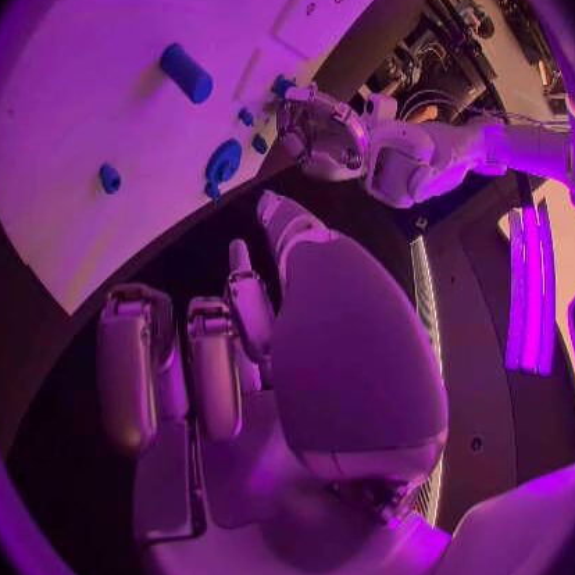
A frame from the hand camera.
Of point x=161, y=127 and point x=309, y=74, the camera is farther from point x=309, y=74.
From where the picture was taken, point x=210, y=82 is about 7.4 cm away.
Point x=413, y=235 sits 215.0 cm from the camera.
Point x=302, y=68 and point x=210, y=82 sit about 19.7 cm from each other.
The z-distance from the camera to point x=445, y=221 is 189.2 cm.
